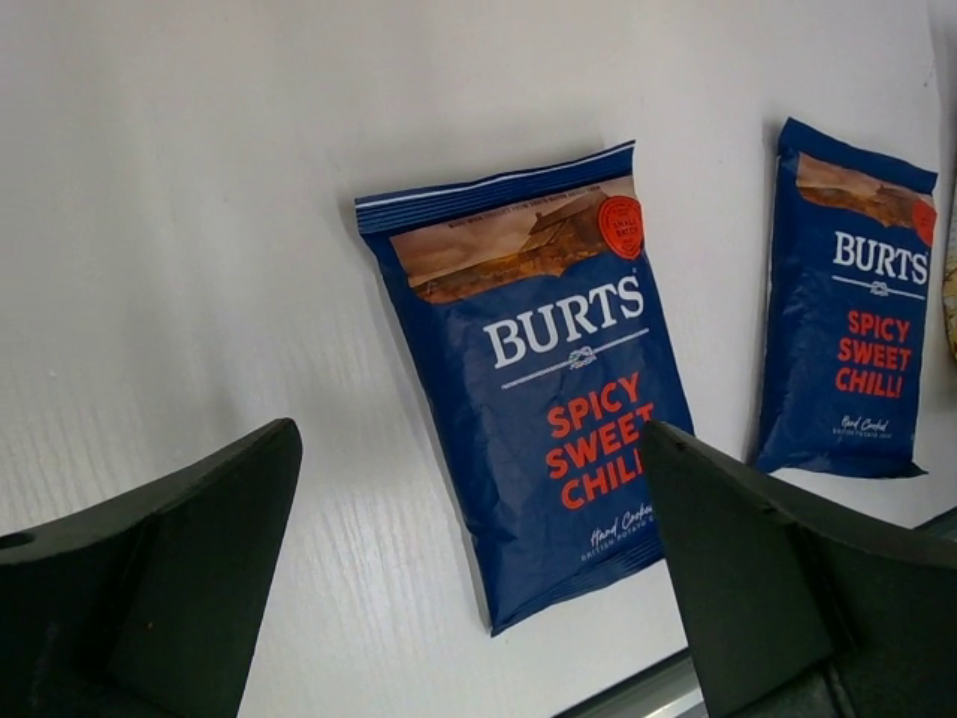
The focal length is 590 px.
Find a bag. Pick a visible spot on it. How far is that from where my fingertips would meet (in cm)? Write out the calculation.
Where the fingertips would meet: pixel (473, 440), depth ≈ 14.9 cm
Bag: pixel (519, 283), depth ≈ 24.2 cm
Forward = object depth - fingertip depth = 24.2 - 14.9 = 9.3 cm
Right of the fingertips ≈ 1.8 cm
Down from the fingertips ≈ -5.3 cm
Distance = sqrt(forward^2 + right^2 + down^2) = sqrt(9.3^2 + 1.8^2 + (-5.3)^2) = 10.9 cm
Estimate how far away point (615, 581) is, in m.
0.274
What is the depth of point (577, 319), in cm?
25.1
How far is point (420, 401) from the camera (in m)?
0.250
